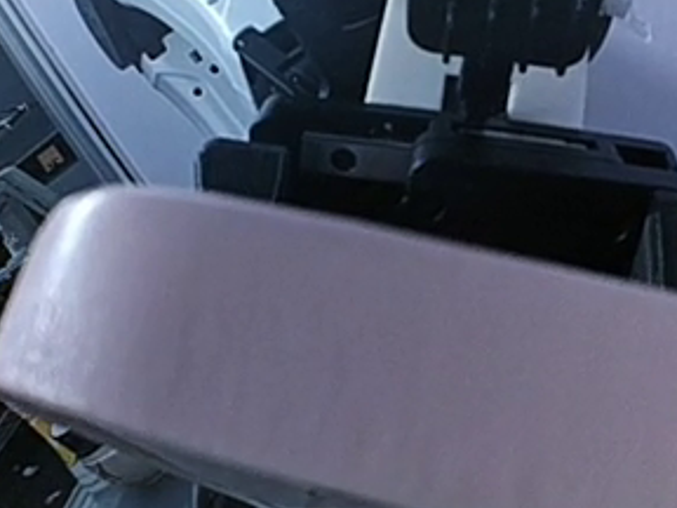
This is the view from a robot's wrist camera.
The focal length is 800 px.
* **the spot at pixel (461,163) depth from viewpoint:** 16.3 centimeters
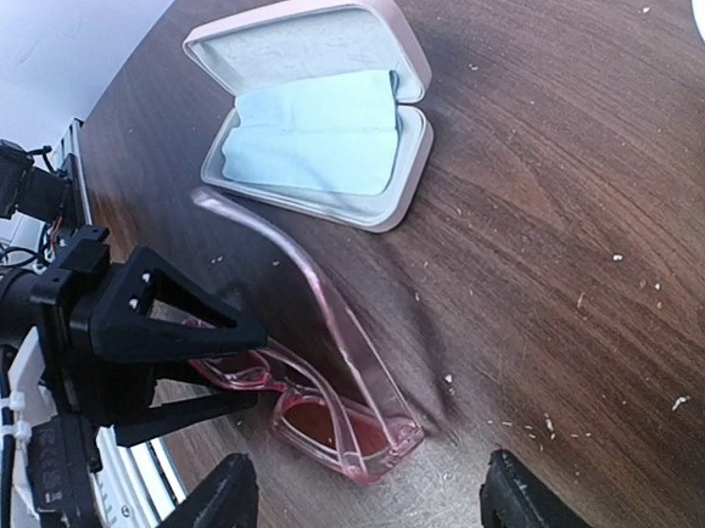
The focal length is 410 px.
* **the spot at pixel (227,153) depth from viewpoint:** 27.8 centimeters
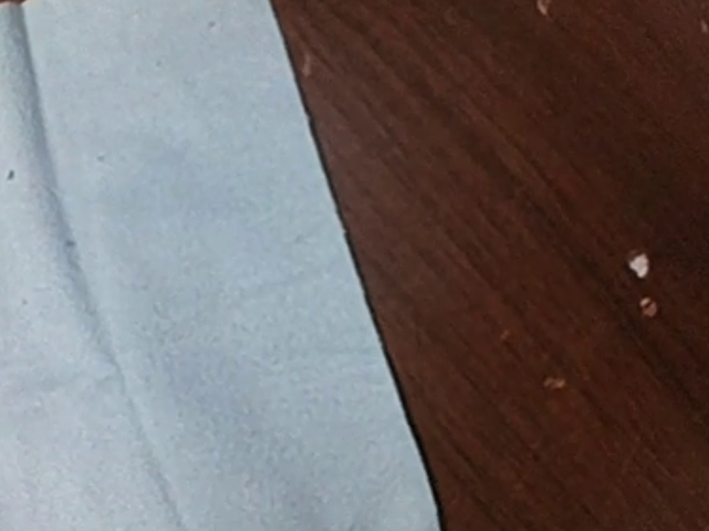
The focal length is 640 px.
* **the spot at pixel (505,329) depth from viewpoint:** 8.8 centimeters
